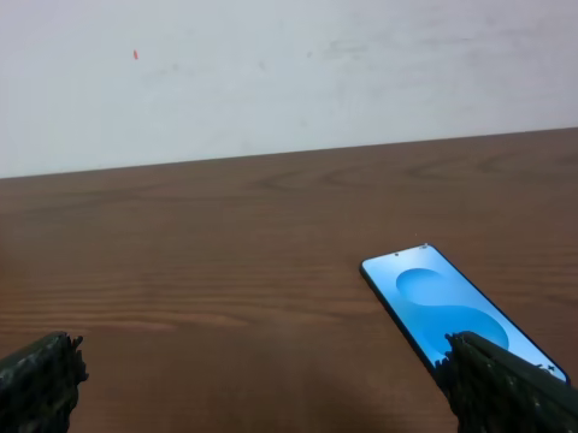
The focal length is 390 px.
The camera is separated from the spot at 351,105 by 583 mm.
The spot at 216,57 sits 541 mm from the camera.
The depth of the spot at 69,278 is 382 mm.
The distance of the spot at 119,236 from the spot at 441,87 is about 484 mm.
